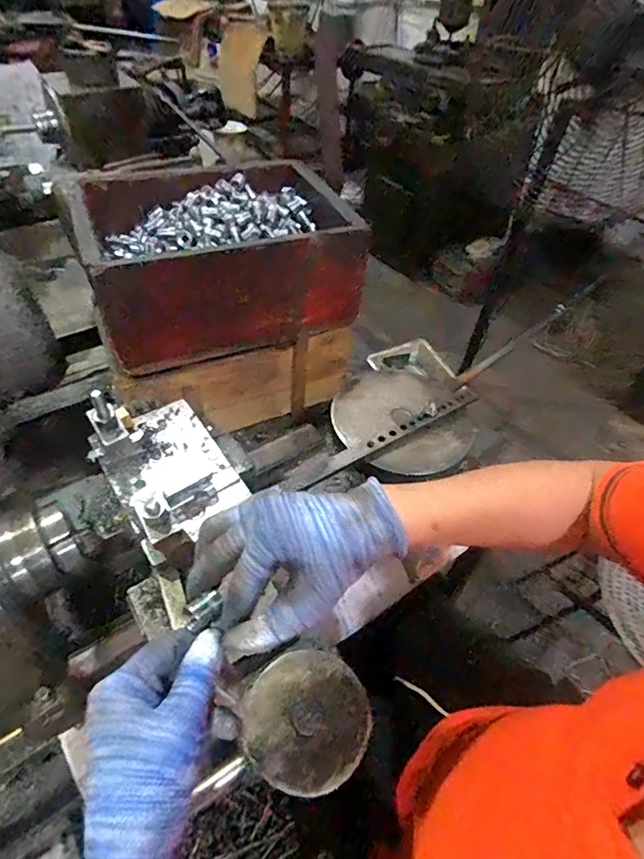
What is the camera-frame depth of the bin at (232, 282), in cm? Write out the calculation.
Opposite edges: (74, 243), (369, 243)
True size across the line of sight: about 42.5 cm
Apparent size = 369 - 74 = 295 px
Focal length: about 480 px
Distance from the camera = focal length * true size / apparent size = 480 * 42.5 / 295 = 69.2 cm
